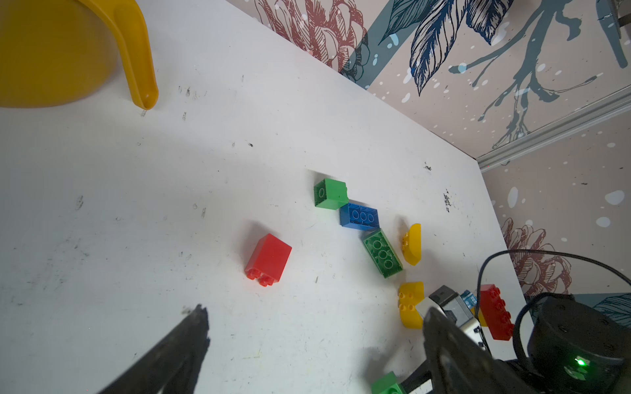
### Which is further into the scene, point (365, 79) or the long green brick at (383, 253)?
Point (365, 79).

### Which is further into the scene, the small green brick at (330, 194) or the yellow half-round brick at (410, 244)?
The yellow half-round brick.

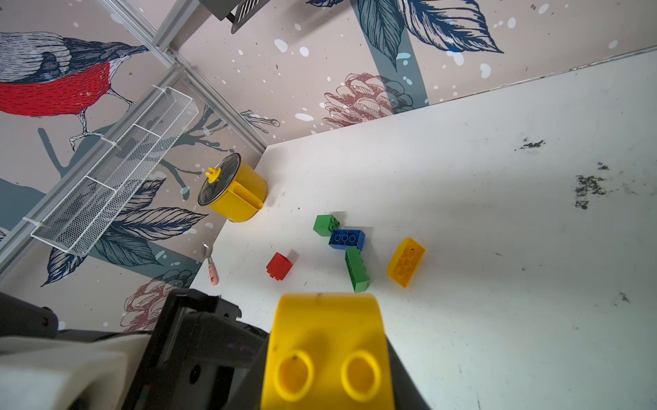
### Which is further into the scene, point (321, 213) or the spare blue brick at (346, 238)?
Point (321, 213).

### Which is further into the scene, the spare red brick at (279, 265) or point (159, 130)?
Point (159, 130).

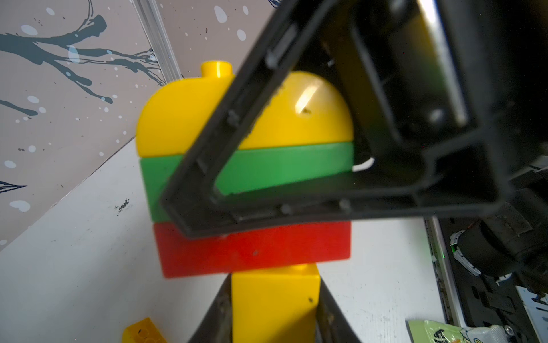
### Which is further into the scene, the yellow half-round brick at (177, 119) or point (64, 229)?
Point (64, 229).

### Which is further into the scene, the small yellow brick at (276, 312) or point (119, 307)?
Point (119, 307).

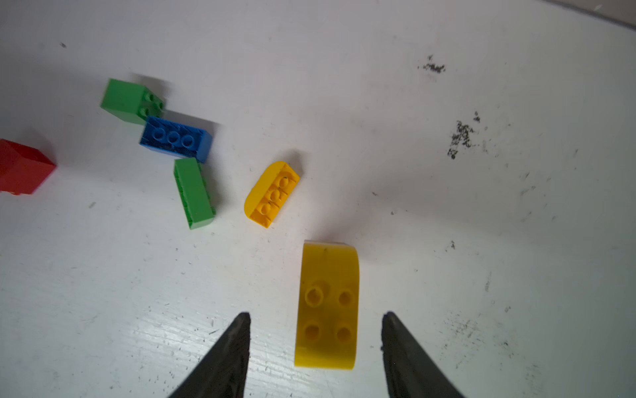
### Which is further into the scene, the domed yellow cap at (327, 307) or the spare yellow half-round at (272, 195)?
The spare yellow half-round.

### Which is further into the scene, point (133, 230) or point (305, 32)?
Point (305, 32).

